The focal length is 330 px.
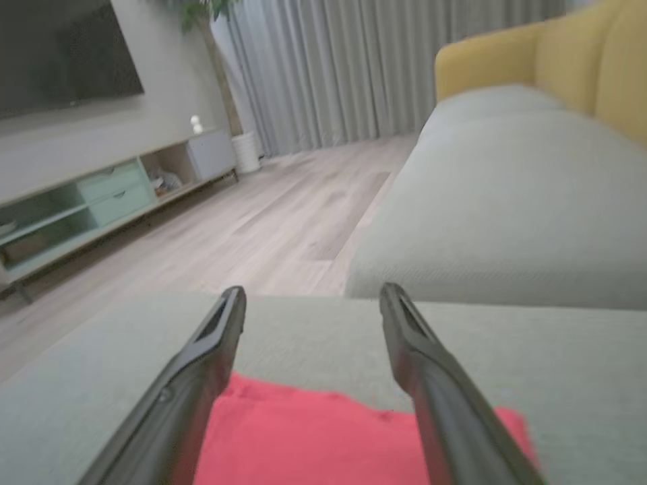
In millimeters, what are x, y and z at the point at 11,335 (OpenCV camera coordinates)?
(-1340, 393, 1299)

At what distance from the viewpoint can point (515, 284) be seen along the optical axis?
1.415 ft

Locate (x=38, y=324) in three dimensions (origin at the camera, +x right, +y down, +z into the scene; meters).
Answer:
(-1.242, 0.353, 1.336)

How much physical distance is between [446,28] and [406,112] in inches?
28.33

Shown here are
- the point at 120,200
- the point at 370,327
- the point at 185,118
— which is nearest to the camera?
the point at 370,327

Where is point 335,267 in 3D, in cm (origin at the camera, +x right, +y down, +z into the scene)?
(4.6, 9.3, 123.9)

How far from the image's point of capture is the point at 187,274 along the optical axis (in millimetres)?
1467

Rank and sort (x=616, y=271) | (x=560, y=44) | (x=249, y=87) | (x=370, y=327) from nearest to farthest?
(x=370, y=327) → (x=616, y=271) → (x=560, y=44) → (x=249, y=87)

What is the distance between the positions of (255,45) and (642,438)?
4086 millimetres

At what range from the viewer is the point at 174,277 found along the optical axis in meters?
1.469

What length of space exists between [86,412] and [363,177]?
214.7cm

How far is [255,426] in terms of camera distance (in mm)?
207

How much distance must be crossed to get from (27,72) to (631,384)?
2.657 m

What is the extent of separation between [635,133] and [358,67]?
286.4cm

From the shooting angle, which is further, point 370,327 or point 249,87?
point 249,87

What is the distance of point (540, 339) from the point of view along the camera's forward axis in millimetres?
270

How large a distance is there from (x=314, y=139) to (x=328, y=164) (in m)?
0.984

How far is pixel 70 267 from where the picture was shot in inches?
76.36

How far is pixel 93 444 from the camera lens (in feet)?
0.823

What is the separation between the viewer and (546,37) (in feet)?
6.185

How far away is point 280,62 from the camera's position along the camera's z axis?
11.621 feet

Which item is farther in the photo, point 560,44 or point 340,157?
point 340,157
